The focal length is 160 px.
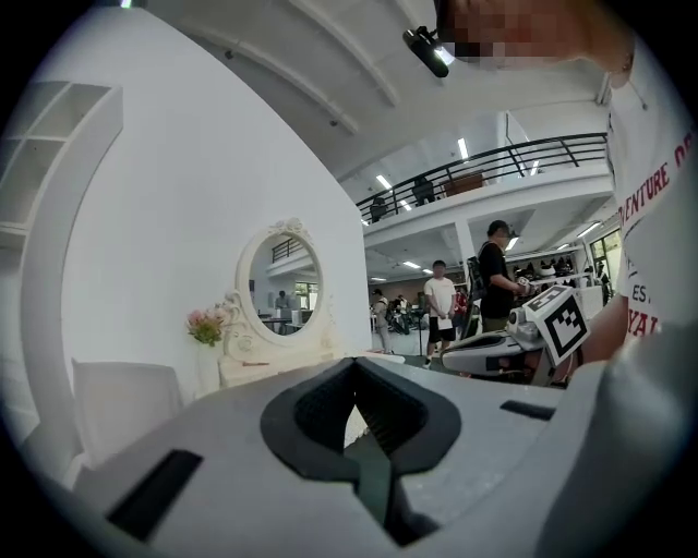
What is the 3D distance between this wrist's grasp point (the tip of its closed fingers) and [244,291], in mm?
760

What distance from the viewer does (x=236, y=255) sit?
0.684 metres

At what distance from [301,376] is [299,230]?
989mm

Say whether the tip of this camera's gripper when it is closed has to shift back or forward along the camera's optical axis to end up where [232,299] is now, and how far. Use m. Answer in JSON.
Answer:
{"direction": "forward", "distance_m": 0.533}

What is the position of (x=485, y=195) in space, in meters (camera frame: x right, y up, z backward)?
(2.298, 1.416, -2.169)

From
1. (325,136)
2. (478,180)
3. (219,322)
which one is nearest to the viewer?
(219,322)

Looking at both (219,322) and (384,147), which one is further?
(384,147)

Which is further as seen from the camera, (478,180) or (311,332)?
(478,180)

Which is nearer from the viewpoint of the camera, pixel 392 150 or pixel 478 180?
pixel 478 180

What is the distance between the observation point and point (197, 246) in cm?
55.5

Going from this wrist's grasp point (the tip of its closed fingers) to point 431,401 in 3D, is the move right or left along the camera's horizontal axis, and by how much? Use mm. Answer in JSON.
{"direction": "right", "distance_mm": 23}

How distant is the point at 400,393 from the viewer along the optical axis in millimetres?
63

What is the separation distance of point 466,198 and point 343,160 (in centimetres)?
357.6

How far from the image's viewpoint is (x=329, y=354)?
0.920m

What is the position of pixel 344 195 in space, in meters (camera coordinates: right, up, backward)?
(-0.063, 0.799, -1.487)

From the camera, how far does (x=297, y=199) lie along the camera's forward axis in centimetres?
101.0

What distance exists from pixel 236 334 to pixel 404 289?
595.8 cm

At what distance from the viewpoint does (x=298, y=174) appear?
3.432 ft

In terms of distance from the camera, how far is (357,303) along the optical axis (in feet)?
4.509

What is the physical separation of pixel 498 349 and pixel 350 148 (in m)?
5.309

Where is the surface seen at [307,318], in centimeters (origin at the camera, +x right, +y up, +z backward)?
(-26.9, -24.9, -98.7)

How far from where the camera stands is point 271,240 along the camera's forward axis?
0.861 meters

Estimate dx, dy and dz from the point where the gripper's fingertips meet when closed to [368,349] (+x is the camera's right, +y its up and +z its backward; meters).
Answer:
(0.149, -0.584, -1.303)

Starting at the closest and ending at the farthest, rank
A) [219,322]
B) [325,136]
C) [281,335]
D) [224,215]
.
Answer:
1. [219,322]
2. [224,215]
3. [281,335]
4. [325,136]

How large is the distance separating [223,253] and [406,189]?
406.0 cm

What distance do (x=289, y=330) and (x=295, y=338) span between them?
55mm

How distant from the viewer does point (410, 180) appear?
338.9cm
